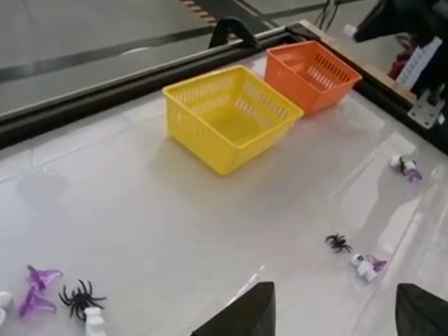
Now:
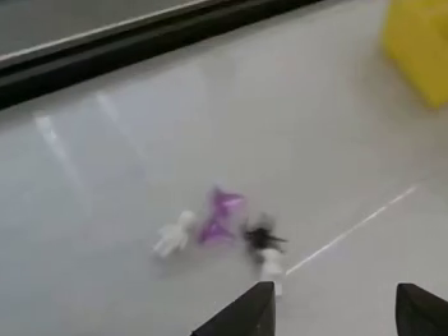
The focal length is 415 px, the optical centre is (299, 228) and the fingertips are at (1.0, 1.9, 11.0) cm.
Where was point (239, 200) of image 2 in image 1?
[56, 274]
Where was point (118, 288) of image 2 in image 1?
out of view
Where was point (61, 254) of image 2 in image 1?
out of view
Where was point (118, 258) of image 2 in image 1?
out of view
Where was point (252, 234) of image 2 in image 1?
[71, 300]
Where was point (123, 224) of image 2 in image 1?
out of view
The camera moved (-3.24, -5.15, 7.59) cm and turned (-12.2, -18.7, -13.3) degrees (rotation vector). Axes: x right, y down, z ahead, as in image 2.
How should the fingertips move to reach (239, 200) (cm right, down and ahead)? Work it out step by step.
Match in image 1: (56, 274)
Lens distortion: small
Without the rotation = (56, 274) rotated by (12.2, 18.7, 13.3) degrees = (217, 149)
Disparity in y = 149 − 200 = -51 px
Pixels from centre = 149 − 228 = -79 px
Depth = (focal length × move down − pixels from centre × move ahead) ÷ disparity = (415 × (-5.15) − (-79) × 7.59) ÷ (-51) = (-2137.25 − (-599.61)) ÷ (-51) = -1537.64 ÷ (-51) = 30.1 cm
Right of the camera = (x − centre x) × depth ÷ focal length = (239 − 299) × 30.1 ÷ 415 = -4.4 cm
Down from the camera = (y − centre y) × depth ÷ focal length = (200 − 228) × 30.1 ÷ 415 = -2.0 cm
From the fingertips = (right, down, depth) − fingertips = (-4.4, -2.0, 30.1) − (1.0, 1.9, 11.0) = (-5.4, -3.9, 19.1) cm
Between the fingers? no
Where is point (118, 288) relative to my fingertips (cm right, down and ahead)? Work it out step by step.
Match in image 1: out of view, so can't triangulate
Estimated depth ≈ 24.9 cm
Right of the camera = (x − centre x) × depth ÷ focal length = (118 − 299) × 24.9 ÷ 415 = -10.9 cm
Down from the camera = (y − centre y) × depth ÷ focal length = (288 − 228) × 24.9 ÷ 415 = 3.6 cm
From the fingertips = (right, down, depth) − fingertips = (-10.9, 3.6, 24.9) − (1.0, 1.9, 11.0) = (-11.9, 1.7, 13.9) cm
Between the fingers? no
